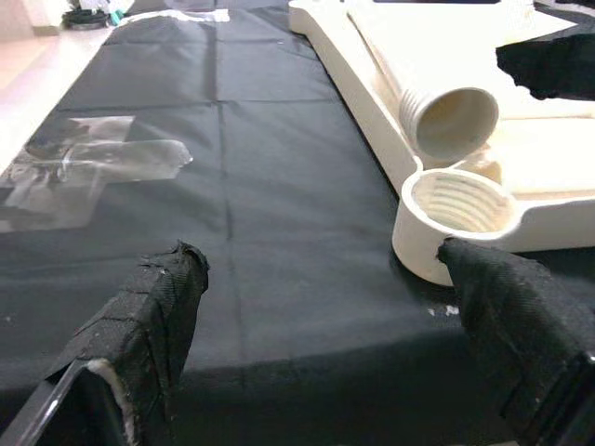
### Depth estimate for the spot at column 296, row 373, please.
16.9cm

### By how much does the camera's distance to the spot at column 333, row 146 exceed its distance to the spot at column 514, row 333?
24.8cm

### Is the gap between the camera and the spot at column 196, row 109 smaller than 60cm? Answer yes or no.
yes

